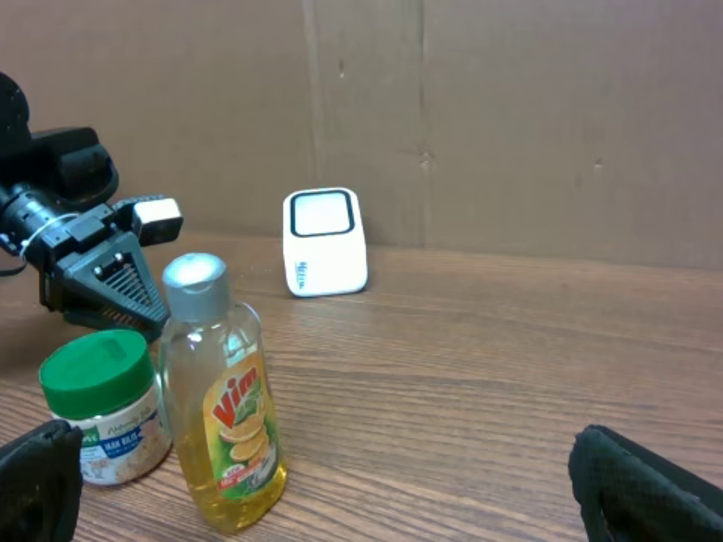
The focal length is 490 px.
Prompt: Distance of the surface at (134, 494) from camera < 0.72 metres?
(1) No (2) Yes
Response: 2

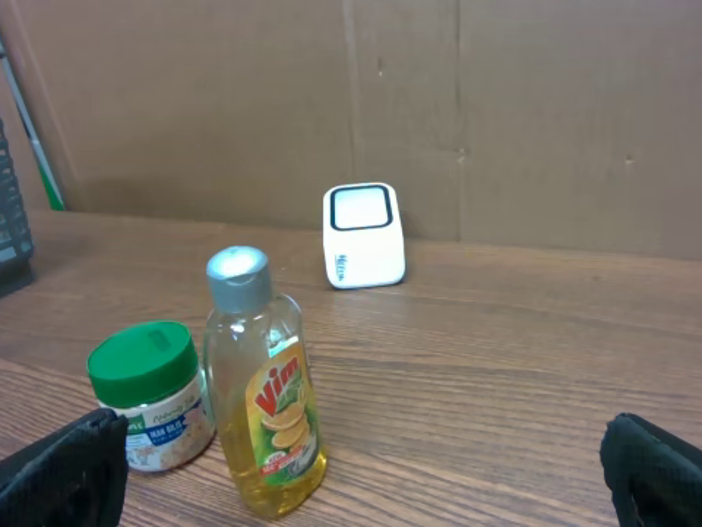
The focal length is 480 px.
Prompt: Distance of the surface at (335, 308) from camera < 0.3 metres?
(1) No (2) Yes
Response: 1

